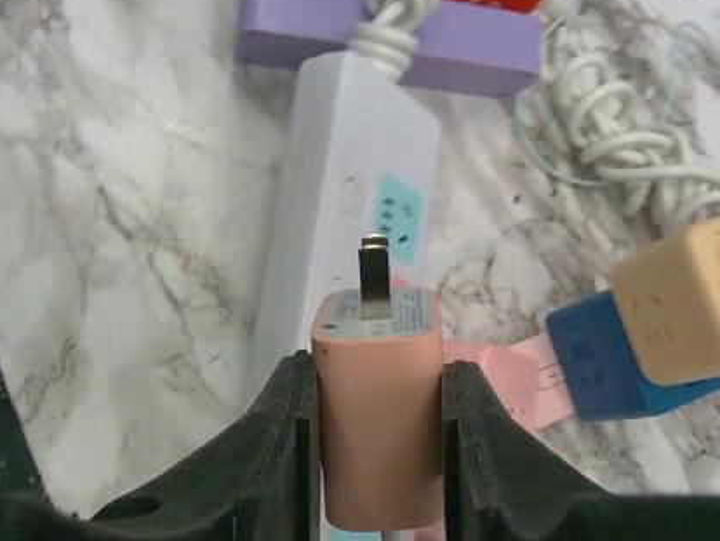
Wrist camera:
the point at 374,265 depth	13.9 cm
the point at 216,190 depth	35.3 cm
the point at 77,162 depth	34.1 cm
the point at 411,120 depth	31.6 cm
